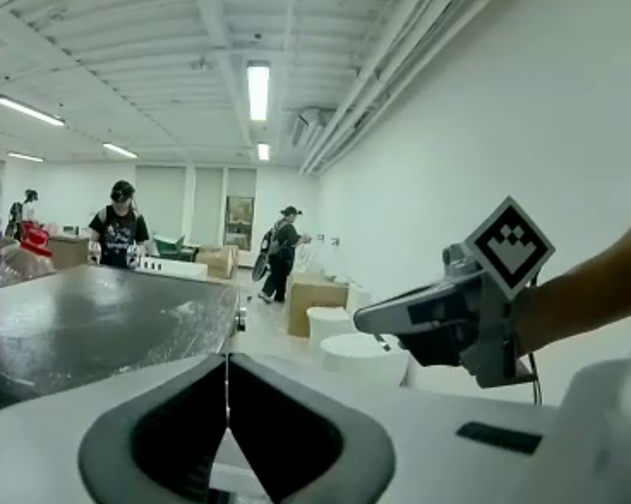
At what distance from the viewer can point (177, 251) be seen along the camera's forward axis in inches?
175.47

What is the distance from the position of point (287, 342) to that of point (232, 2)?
324.8 cm

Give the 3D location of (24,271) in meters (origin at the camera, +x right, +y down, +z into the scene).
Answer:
(-0.837, 0.082, 0.452)

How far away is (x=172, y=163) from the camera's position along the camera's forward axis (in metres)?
4.243

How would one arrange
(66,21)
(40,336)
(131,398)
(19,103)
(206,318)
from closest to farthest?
1. (131,398)
2. (40,336)
3. (206,318)
4. (66,21)
5. (19,103)

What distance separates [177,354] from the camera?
0.321 metres

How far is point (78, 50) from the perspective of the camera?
4.378 feet

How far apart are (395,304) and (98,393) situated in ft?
0.798

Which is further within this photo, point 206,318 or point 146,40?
point 146,40

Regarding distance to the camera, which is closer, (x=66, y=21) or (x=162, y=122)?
(x=66, y=21)

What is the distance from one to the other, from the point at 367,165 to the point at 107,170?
4.414 metres

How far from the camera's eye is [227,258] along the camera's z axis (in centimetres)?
462.9

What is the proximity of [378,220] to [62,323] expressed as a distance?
2.958m

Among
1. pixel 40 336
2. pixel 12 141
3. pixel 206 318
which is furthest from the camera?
pixel 12 141

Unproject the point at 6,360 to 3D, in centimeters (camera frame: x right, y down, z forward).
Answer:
(-35.4, 15.1, 15.6)

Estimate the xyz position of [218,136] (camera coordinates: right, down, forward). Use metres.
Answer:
(-1.639, -2.106, 4.150)

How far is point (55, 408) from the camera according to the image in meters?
0.043

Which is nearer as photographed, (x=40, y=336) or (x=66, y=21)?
(x=40, y=336)

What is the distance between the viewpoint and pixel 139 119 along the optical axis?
308.6cm

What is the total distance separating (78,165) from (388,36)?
17.053ft

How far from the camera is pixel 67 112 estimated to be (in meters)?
2.417

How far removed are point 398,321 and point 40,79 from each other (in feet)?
13.014

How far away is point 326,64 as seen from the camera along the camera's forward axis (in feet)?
7.580
